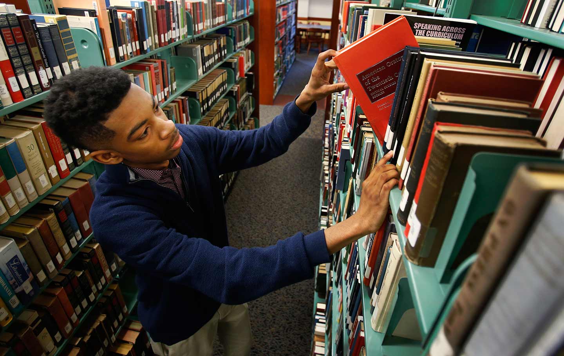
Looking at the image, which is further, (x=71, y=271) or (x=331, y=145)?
(x=331, y=145)

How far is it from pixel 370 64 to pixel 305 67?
827cm

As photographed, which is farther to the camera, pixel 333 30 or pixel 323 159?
pixel 333 30

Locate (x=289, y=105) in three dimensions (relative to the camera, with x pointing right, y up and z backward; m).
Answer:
(0.03, 0.31, -1.30)

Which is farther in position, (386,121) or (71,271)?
(71,271)

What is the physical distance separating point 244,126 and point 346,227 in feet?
11.9

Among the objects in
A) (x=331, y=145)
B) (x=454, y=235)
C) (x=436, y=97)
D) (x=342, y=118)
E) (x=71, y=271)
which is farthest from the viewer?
(x=331, y=145)

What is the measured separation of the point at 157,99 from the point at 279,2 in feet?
15.7

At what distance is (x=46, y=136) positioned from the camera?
4.25 ft

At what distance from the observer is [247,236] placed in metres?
2.92

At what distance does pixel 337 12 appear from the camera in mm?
4363

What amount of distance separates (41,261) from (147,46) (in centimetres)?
133

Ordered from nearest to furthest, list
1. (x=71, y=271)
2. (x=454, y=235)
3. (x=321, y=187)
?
(x=454, y=235), (x=71, y=271), (x=321, y=187)

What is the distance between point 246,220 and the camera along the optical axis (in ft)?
10.3

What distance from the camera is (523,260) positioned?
0.28 meters

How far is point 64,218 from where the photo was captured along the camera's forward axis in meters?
1.43

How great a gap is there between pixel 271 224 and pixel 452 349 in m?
2.75

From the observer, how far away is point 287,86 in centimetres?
712

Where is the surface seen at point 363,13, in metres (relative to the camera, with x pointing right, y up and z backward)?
(0.41, 0.82, -1.54)

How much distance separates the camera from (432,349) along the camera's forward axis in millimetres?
432

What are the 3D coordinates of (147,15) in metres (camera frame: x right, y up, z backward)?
(-0.83, 1.00, -1.90)

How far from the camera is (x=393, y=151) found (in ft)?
2.56

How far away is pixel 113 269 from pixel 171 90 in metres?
1.34
